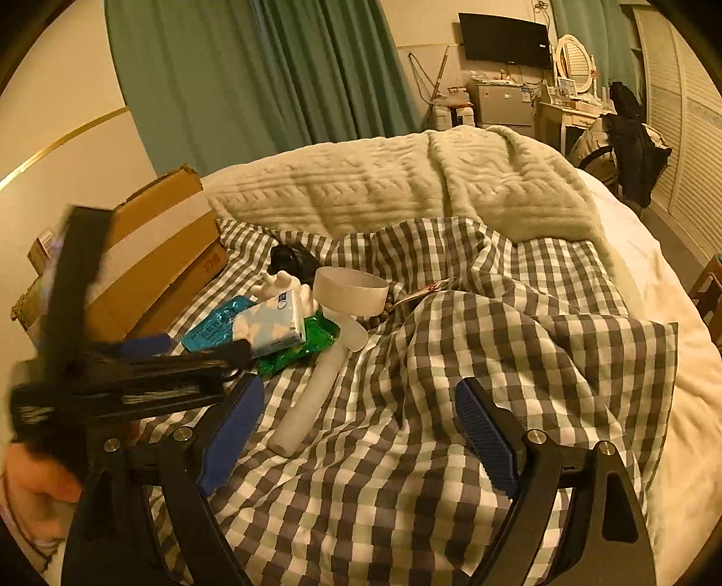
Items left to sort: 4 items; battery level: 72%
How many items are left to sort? There are 4 items left to sort.
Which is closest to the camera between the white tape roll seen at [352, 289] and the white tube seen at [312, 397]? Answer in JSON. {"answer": "white tube"}
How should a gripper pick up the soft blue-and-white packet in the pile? Squeeze gently and lift slowly
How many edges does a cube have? A cube has 12 edges.
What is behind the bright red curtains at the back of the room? The curtains are green, not red, and what is behind them can't be seen.
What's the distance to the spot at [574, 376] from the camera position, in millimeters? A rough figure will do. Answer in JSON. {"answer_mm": 117}
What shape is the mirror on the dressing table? Oval
